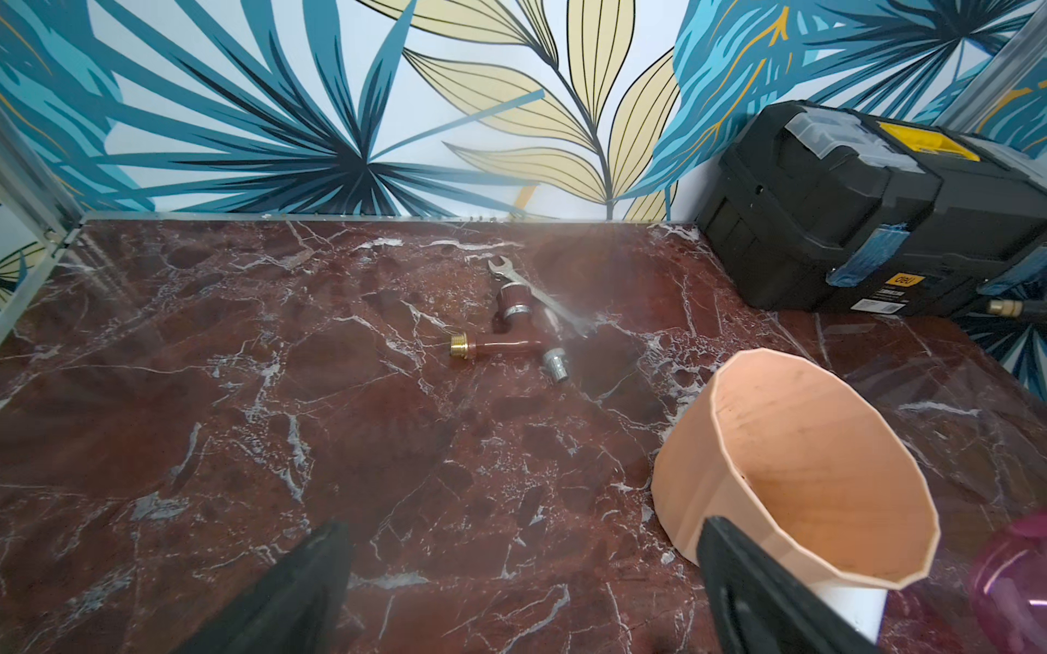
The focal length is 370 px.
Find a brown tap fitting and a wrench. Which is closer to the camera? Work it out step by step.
Brown tap fitting: pixel (525, 339), depth ~ 36.3 cm
Wrench: pixel (503, 271), depth ~ 43.4 cm
Depths: 36.3 < 43.4
Closer: brown tap fitting
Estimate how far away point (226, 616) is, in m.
0.063
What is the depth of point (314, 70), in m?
0.361
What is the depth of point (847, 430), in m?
0.262
